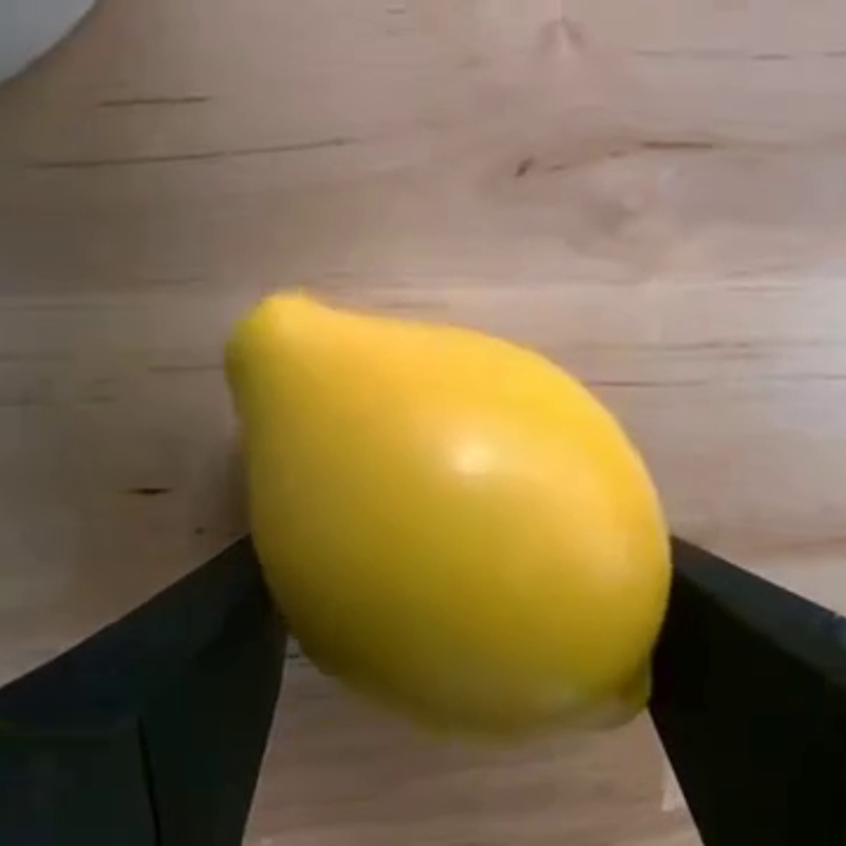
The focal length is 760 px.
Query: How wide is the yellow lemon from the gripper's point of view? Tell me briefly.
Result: For the yellow lemon, the width is 5 centimetres.
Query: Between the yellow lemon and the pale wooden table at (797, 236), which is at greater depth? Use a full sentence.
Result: Looking at the yellow lemon and the pale wooden table, the one further back is the pale wooden table.
